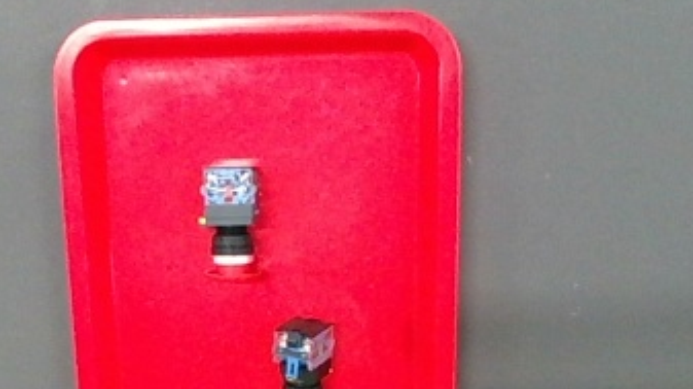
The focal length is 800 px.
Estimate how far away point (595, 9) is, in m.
0.519
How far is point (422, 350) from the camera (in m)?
0.563
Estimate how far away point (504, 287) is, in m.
0.560
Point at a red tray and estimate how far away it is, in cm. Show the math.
Position in the image: (342, 101)
Endpoints: (68, 254), (457, 254)
Apparent size = 457 - 68 = 389 px
True size: about 26.5 cm
Depth = focal length * true size / apparent size = 800 * 26.5 / 389 = 54.5 cm
